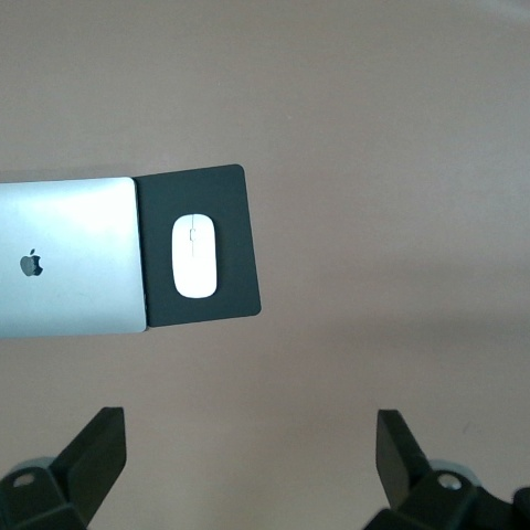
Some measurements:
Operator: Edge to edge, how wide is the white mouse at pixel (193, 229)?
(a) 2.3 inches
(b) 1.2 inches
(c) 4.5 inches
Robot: a
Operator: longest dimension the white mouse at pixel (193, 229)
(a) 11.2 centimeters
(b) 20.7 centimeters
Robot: a
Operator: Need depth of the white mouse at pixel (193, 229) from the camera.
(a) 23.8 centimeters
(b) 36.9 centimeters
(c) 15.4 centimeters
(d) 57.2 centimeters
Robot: d
